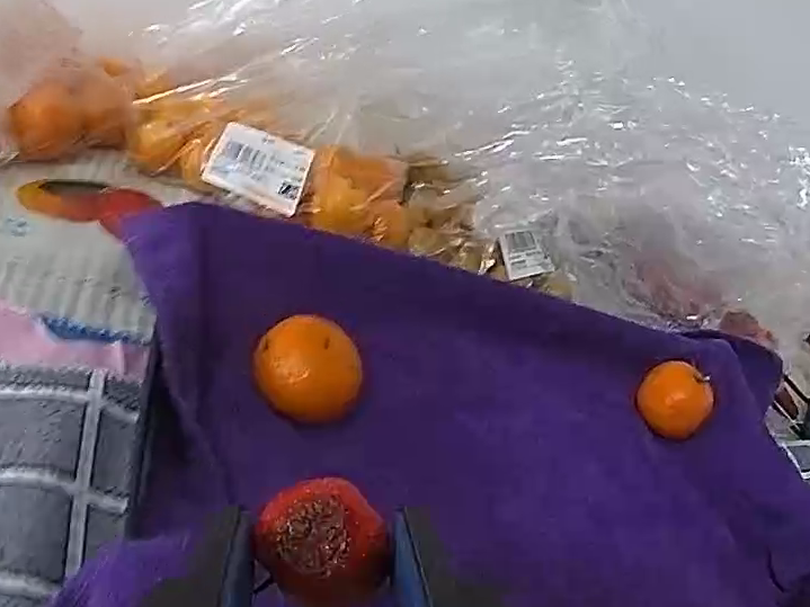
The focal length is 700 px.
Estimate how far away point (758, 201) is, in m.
0.312
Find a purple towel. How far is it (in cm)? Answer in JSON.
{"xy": [513, 470], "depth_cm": 28.8}
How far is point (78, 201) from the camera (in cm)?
32.9
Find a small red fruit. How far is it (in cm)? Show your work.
Pixel: (321, 543)
Endpoints: (274, 495), (373, 594)
Span in pixels = √((373 − 274)² + (594 − 495)²) = 140 px
True span ≈ 2.4 cm
Depth = focal length × true span ÷ span in pixels = 700 × 2.4 ÷ 140 = 12.0 cm
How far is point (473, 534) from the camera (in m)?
0.254
